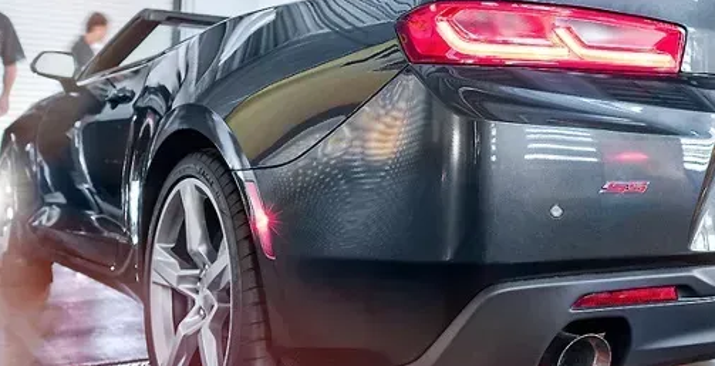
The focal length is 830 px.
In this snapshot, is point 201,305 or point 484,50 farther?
point 201,305

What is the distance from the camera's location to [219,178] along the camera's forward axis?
69.9 inches

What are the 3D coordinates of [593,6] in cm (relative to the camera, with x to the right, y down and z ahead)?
(40, -30, 141)

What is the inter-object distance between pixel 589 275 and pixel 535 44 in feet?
1.28

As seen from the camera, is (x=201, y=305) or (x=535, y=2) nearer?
(x=535, y=2)

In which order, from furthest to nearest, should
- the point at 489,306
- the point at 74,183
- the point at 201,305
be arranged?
the point at 74,183, the point at 201,305, the point at 489,306

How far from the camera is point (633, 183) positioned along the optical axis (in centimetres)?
134

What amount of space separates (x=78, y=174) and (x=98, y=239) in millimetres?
360

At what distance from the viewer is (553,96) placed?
1.33 metres

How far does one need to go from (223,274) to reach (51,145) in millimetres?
1785

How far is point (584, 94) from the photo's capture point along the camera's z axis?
1344 millimetres

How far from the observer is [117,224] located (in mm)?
2545

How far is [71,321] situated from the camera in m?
3.48

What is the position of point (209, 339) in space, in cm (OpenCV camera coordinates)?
(-33, 35, 184)

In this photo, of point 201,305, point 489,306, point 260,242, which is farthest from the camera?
point 201,305

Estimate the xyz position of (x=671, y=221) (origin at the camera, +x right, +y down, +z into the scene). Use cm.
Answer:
(53, 6, 138)

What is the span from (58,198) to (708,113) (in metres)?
2.48

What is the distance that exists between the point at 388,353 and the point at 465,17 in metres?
0.58

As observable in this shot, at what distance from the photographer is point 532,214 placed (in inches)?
51.0

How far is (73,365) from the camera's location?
2.77 m

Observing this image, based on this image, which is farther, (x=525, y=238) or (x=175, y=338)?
(x=175, y=338)

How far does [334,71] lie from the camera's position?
1.53 metres

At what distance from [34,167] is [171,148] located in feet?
5.49
